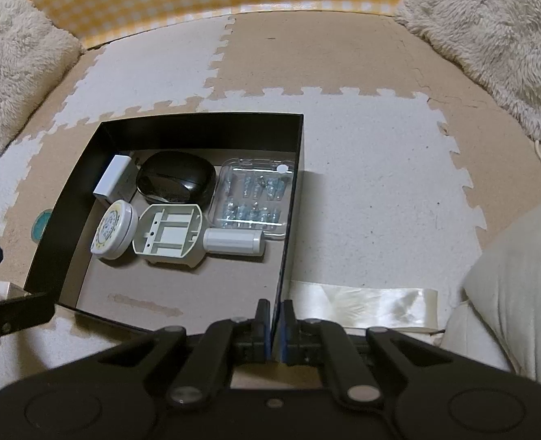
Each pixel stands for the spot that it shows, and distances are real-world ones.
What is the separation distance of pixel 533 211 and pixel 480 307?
3.79 inches

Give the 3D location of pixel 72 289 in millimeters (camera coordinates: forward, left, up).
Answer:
(229, 182, -61)

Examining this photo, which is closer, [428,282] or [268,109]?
[428,282]

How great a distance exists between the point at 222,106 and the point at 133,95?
159 millimetres

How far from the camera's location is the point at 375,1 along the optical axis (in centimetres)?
45.3

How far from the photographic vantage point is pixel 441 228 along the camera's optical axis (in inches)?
9.50

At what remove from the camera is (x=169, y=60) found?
429 mm

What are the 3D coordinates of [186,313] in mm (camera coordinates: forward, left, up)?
(224, 66, -73)

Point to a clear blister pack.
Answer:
[255, 194]

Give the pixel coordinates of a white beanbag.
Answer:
[535,296]

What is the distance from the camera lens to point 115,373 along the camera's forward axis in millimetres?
56

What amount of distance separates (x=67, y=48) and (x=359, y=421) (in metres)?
0.73

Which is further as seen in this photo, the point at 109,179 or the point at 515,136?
the point at 515,136

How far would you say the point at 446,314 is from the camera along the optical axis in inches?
8.01

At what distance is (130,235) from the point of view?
23.6cm

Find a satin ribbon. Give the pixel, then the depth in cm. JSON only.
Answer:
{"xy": [365, 304], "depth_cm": 21.2}

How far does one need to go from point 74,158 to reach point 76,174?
14.2 cm

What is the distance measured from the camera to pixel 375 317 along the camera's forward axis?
205 mm

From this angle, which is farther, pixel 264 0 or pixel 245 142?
pixel 264 0

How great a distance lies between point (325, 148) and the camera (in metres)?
0.30

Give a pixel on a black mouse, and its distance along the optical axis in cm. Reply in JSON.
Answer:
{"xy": [175, 182], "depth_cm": 25.3}

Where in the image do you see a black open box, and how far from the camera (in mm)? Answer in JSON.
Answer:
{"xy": [68, 202], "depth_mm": 224}
